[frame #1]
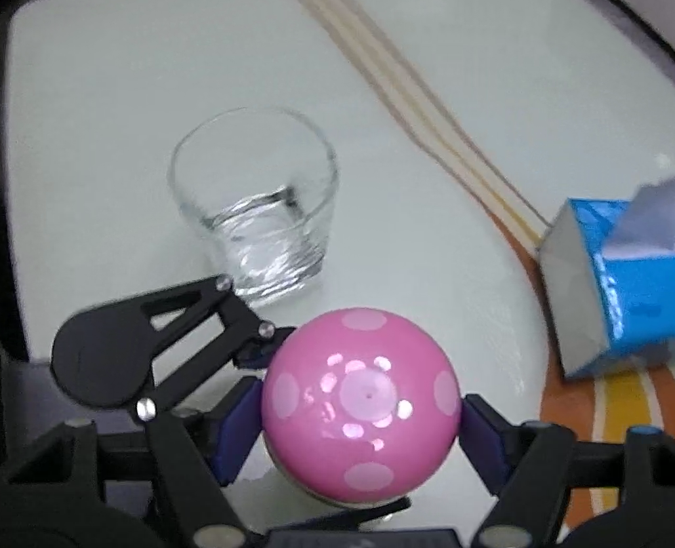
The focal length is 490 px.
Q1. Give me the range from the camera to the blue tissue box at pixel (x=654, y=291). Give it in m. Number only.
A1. 0.238

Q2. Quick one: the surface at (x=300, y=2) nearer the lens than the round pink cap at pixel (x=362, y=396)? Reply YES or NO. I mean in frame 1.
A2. NO

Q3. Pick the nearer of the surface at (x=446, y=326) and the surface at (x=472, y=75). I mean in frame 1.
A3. surface at (x=446, y=326)

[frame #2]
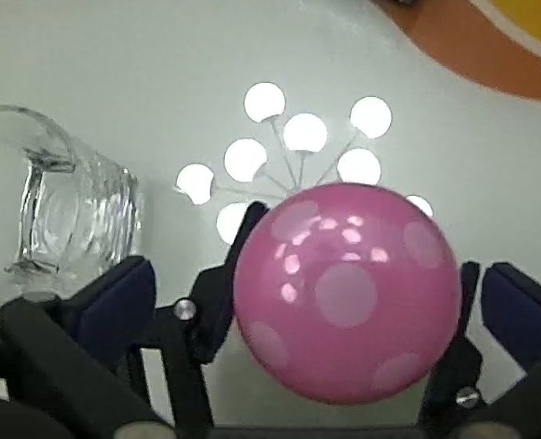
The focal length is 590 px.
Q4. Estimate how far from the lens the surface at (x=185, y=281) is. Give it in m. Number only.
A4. 0.307

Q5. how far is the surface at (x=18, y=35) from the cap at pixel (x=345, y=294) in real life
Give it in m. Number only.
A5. 0.292

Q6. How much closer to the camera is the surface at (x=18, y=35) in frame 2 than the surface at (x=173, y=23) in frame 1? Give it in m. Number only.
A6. 0.092

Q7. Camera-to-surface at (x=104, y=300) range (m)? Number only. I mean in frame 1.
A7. 0.301

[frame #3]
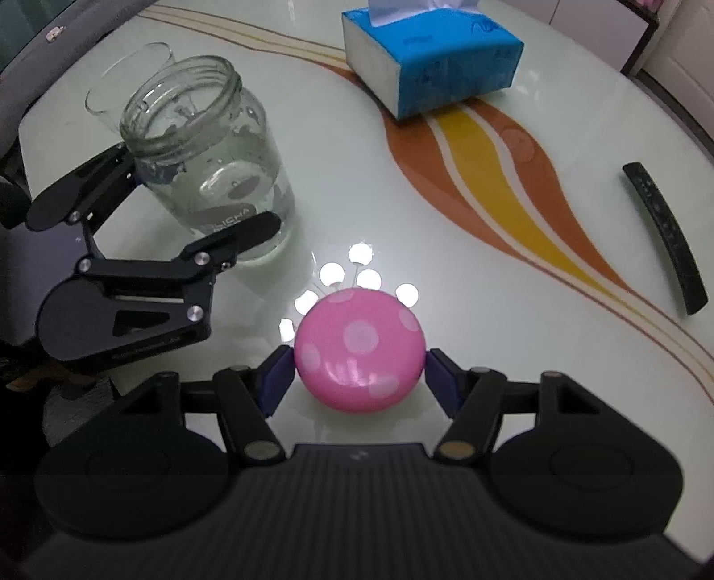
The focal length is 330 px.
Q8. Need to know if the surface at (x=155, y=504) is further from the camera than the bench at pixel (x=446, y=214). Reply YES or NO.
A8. NO

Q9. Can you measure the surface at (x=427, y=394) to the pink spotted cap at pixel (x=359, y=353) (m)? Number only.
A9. 0.097

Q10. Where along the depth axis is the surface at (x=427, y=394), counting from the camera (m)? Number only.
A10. 0.202

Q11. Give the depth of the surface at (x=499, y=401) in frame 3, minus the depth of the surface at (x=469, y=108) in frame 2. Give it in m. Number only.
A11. -0.215

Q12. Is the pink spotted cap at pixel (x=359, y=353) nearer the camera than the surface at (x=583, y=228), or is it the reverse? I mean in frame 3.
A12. pink spotted cap at pixel (x=359, y=353)

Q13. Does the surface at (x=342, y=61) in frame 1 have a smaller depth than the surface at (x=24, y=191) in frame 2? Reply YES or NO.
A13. NO

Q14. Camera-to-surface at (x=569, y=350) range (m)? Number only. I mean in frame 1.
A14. 0.277

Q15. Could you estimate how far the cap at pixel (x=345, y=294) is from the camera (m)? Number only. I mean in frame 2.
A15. 0.151

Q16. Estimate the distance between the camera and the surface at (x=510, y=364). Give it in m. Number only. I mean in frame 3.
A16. 0.207

